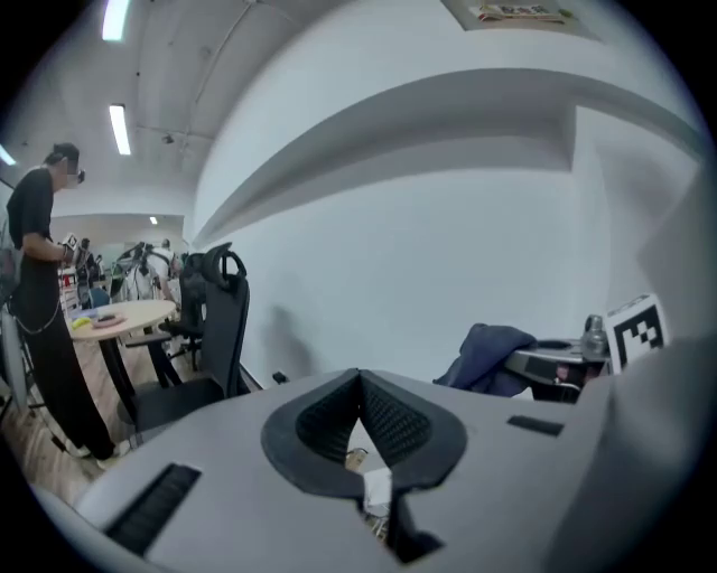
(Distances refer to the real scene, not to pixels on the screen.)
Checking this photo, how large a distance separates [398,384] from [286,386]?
0.203 ft

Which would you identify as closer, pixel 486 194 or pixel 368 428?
pixel 368 428

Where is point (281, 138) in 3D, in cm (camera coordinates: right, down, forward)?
(-28.6, -54.9, 47.2)

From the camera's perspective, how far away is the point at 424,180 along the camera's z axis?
1.290 feet

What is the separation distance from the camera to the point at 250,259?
1.042m

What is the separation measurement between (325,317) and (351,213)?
1.317ft

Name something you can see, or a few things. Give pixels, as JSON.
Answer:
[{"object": "cloth", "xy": [493, 351]}]

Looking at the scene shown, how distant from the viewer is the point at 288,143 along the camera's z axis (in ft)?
1.463

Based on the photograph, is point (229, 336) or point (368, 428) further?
point (229, 336)

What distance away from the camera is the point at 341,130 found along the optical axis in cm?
39.2

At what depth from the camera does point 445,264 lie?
39.4cm

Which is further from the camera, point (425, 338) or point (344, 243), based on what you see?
point (344, 243)

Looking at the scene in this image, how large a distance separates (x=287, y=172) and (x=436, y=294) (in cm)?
77.4

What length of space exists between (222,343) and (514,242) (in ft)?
3.110

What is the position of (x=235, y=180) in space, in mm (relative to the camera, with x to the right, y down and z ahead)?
(-726, -624, 767)

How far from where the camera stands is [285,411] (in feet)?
0.190

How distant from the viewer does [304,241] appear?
0.686 m

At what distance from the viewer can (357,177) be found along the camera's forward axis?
1.655 feet
